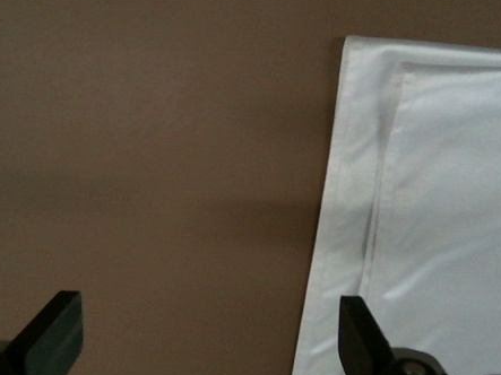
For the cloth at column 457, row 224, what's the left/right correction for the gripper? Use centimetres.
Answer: To line the gripper up with the cloth, it needs to move 18.1 cm to the right.
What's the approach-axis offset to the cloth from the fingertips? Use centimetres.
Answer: Along where the gripper points, the separation between its tips and the cloth is 17.6 cm.
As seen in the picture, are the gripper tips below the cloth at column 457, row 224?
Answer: Yes.
